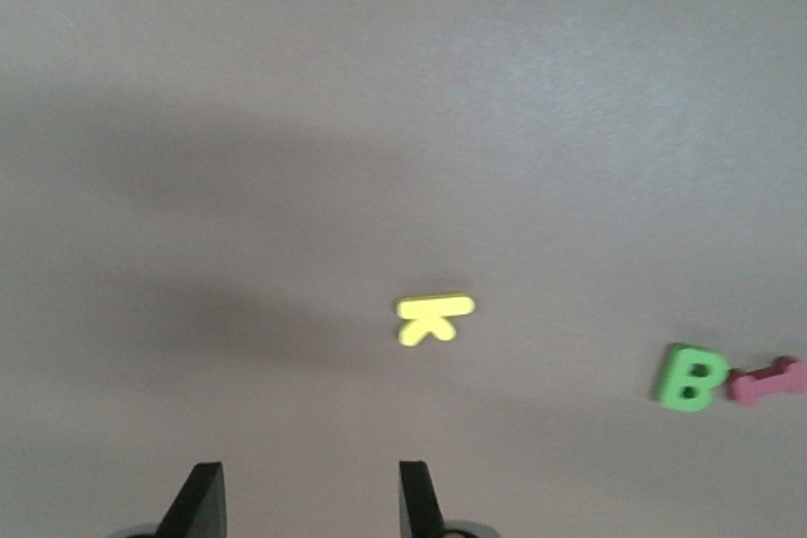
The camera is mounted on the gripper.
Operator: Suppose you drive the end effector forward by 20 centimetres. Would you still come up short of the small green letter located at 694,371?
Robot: no
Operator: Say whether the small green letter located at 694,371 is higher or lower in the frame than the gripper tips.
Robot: higher
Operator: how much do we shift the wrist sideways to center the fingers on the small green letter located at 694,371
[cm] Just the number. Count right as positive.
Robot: +17.8
